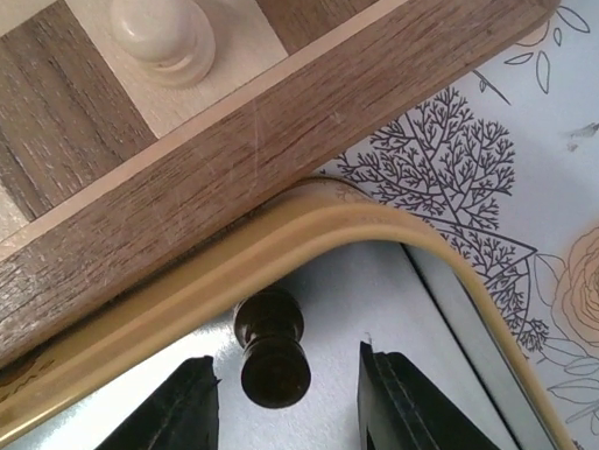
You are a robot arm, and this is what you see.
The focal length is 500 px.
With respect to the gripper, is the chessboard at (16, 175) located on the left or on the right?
left
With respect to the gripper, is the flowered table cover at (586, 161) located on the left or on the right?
right
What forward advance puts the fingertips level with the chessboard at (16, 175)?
1.5 cm
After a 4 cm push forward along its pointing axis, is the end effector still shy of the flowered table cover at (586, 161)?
yes
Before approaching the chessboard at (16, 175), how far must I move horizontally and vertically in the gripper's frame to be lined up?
5.4 cm left, then 3.6 cm up
